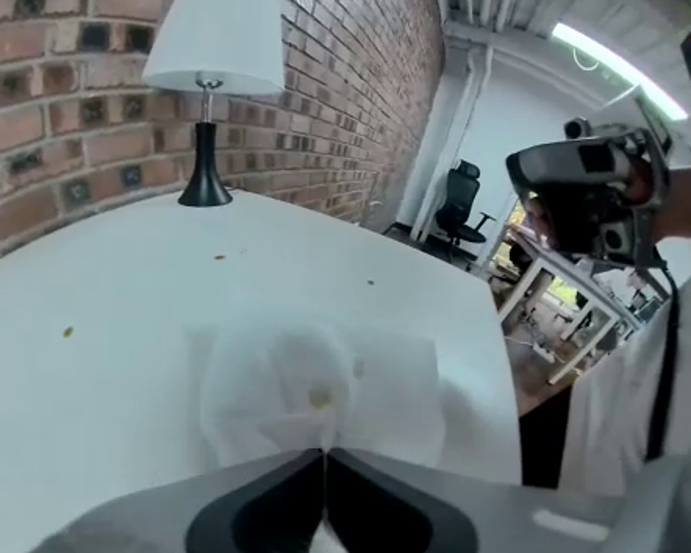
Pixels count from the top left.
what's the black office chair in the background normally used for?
it's for sitting on, usually while working at a desk.
Which one is deeper in the image, the spot at (368,171) or the spot at (363,374)?
the spot at (368,171)
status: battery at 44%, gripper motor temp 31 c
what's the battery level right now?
44%
Which object has the greater depth, the spot at (397,213) or the tissue @ (318,383)?
the spot at (397,213)
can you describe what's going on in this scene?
a gripper is over a white table that has a crumpled, see-through white tissue or cloth on it and a few small brownish bits scattered around. a lamp stands at the back by a brick wall, and someone on the right is holding a dark and grey handheld device. further back there's a black office chair and some desks in a white-walled room.
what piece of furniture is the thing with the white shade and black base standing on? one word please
table
